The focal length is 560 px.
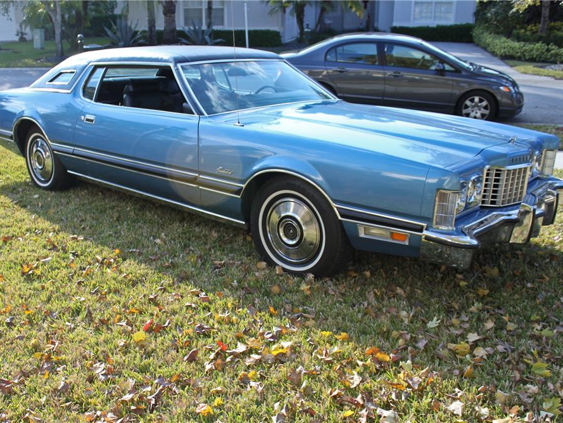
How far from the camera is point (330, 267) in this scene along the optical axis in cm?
387

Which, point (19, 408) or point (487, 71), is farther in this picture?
point (487, 71)

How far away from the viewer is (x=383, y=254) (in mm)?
4457

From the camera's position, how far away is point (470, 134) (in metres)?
3.94

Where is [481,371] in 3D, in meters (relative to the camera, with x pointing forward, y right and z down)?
(3.00, 1.06, 0.85)

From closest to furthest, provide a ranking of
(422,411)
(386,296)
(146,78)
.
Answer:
(422,411), (386,296), (146,78)

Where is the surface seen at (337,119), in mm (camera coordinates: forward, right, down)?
(4280, 423, -697)

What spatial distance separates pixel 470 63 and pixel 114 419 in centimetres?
855

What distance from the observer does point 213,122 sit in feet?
14.1

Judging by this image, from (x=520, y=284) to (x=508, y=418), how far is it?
1568mm

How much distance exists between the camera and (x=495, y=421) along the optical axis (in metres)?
2.61

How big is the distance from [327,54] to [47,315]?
7176 mm

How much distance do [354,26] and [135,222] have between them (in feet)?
95.3

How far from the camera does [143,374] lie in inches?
119

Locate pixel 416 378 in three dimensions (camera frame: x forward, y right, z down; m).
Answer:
(2.91, 0.70, 0.86)

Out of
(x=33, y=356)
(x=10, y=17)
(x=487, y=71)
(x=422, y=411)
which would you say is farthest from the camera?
(x=10, y=17)

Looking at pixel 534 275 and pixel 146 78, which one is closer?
pixel 534 275

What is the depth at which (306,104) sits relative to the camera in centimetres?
485

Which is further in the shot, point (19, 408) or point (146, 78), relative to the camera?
point (146, 78)

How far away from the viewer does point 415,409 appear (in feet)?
8.94

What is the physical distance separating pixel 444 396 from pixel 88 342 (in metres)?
2.02

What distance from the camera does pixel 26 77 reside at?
16318 mm

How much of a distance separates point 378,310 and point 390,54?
6564 mm
